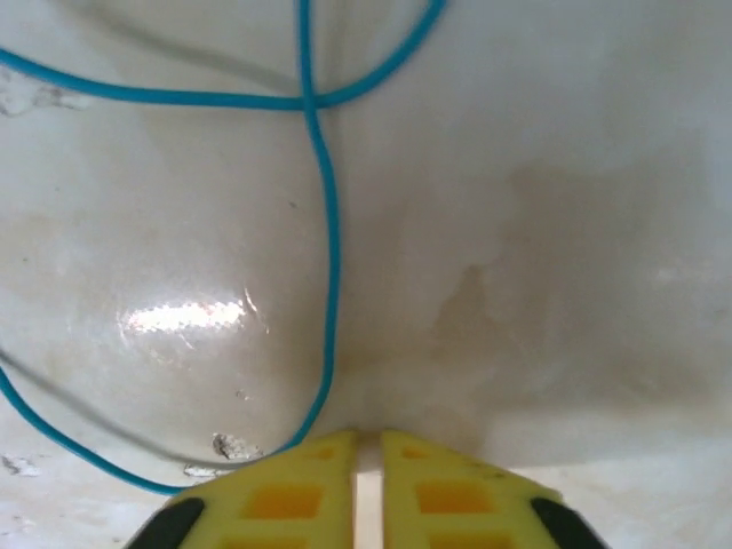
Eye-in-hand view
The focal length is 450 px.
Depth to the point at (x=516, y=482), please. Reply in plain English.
It's 2.7 inches away.
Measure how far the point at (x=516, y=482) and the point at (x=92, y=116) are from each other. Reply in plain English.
Best guess: 3.3 inches.
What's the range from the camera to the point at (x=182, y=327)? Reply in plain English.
That's 3.1 inches.
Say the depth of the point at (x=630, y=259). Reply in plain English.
Somewhere near 2.9 inches.
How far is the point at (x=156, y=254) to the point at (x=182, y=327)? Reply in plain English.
Close to 0.6 inches.
